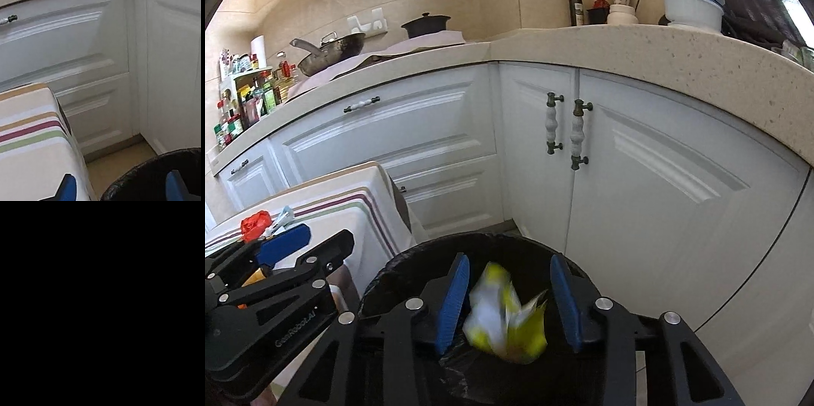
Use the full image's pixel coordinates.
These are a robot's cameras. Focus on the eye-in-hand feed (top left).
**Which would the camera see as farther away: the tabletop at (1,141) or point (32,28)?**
point (32,28)

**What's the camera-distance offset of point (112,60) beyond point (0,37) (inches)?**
6.8 in

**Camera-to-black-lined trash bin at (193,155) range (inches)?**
10.7 in

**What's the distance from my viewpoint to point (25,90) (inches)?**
13.5 in

